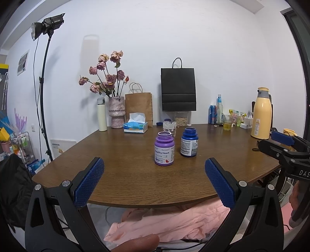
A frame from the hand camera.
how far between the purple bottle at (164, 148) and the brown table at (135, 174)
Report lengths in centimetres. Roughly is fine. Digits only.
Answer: 11
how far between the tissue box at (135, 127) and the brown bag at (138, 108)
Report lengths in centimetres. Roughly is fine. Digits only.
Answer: 22
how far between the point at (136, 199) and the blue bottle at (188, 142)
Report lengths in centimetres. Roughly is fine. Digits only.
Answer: 26
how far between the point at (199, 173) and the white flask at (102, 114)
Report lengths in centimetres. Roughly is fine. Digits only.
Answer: 72
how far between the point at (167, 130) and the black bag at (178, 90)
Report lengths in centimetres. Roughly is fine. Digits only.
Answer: 38
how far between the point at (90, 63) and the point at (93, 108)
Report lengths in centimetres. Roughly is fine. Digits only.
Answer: 42
